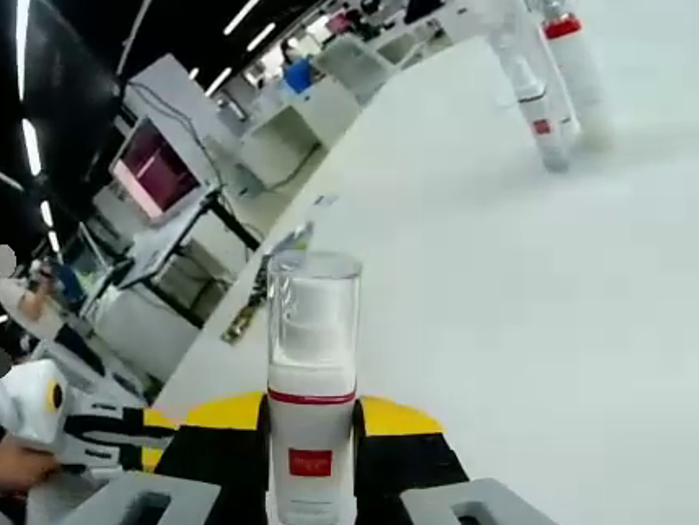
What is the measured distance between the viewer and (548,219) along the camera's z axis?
263mm

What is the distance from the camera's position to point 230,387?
1.233ft

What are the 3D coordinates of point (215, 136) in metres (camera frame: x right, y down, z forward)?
(-1.608, -1.534, 3.767)

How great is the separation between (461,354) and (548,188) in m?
0.180

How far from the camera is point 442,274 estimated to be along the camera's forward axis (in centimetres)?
30.6

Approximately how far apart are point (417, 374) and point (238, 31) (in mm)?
5757

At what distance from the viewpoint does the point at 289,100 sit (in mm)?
2829

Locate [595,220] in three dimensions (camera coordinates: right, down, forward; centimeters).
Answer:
(20.1, -2.9, 22.7)

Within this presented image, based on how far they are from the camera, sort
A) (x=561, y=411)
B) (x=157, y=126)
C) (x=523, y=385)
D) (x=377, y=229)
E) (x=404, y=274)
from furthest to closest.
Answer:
(x=157, y=126), (x=377, y=229), (x=404, y=274), (x=523, y=385), (x=561, y=411)

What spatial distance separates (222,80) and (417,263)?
550.3 cm

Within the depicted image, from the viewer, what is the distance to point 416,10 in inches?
78.93

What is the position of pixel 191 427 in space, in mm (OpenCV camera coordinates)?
(-39, 44, 75)

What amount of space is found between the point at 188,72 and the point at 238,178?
1858 mm

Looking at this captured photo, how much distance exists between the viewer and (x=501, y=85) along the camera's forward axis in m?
0.492

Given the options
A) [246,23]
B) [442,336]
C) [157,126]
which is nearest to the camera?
[442,336]

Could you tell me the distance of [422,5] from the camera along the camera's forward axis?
1.951 meters

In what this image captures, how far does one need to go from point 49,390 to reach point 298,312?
0.844 feet

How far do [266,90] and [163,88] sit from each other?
200.8 cm

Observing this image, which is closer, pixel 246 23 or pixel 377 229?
pixel 377 229

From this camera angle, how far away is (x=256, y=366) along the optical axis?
0.379 m

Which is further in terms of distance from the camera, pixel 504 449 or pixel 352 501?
pixel 352 501

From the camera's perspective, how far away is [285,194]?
3.426m

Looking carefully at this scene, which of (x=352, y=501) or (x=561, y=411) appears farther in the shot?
(x=352, y=501)
